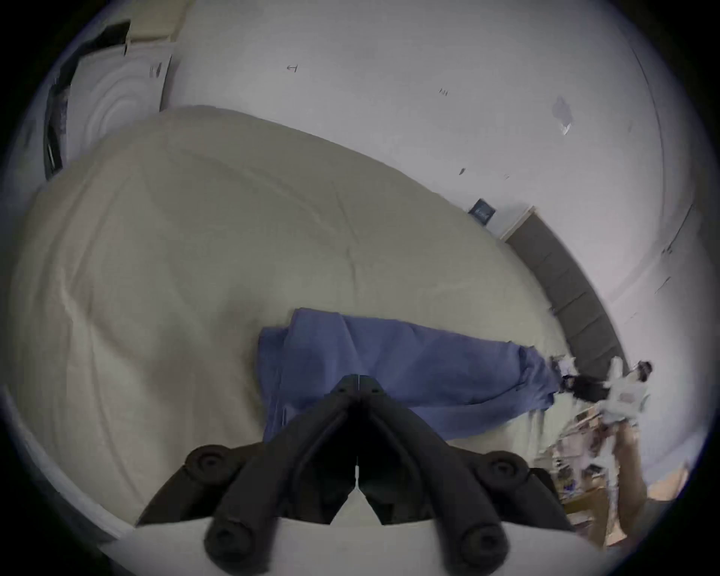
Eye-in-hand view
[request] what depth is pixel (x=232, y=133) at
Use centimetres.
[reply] Around 43.9 cm.
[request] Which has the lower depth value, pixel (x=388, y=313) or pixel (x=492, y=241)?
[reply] Pixel (x=388, y=313).
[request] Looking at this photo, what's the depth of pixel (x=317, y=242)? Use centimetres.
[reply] Around 30.5 cm.
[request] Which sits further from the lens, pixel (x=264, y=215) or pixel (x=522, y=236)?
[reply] Pixel (x=522, y=236).
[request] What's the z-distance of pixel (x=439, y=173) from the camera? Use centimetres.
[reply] Around 97.3 cm.
